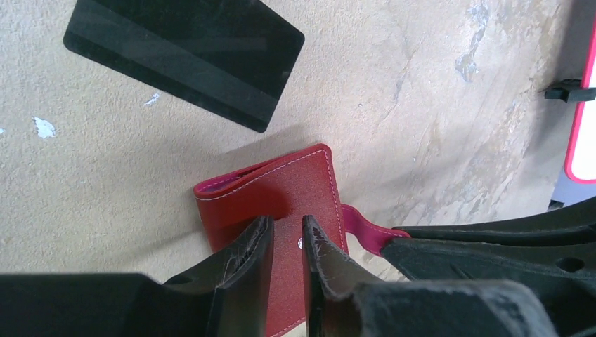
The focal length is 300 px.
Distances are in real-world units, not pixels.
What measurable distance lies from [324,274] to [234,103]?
0.307 feet

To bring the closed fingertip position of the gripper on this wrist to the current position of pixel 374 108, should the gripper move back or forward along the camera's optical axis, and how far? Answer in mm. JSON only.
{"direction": "forward", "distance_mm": 46}

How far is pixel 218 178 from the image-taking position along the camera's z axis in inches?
5.75

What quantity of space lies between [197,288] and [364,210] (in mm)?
172

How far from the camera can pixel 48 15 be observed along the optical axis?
0.096m

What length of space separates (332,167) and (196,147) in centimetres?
7.2

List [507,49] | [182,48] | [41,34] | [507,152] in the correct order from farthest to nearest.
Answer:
[507,152], [507,49], [182,48], [41,34]

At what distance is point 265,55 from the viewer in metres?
0.142

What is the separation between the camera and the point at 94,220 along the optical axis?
122mm

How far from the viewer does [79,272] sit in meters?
0.125

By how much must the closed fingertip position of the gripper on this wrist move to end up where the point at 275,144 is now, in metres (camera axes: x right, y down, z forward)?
(-0.007, -0.039, 0.012)

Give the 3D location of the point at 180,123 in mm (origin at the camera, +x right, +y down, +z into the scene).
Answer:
(-53, -20, 130)

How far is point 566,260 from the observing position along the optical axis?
129mm

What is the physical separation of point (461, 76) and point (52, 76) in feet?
0.843

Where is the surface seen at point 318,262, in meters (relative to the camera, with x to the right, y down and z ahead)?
(0.004, 0.026, 0.086)

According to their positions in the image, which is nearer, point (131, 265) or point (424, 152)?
point (131, 265)

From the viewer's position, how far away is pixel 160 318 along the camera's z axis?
0.124ft

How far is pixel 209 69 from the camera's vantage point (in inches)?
5.09

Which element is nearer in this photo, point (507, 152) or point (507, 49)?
point (507, 49)

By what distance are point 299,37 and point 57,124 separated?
0.354 feet

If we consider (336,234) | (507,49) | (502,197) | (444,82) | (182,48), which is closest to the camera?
(182,48)

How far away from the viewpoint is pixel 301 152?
0.529 ft

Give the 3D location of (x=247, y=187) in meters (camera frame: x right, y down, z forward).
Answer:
(-0.026, 0.007, 0.143)

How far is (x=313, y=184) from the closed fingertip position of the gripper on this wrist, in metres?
0.026

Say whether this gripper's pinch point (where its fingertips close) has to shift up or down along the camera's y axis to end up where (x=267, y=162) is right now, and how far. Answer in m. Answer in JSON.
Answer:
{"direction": "up", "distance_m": 0.030}

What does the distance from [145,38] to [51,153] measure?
54 millimetres

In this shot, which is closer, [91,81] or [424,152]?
[91,81]
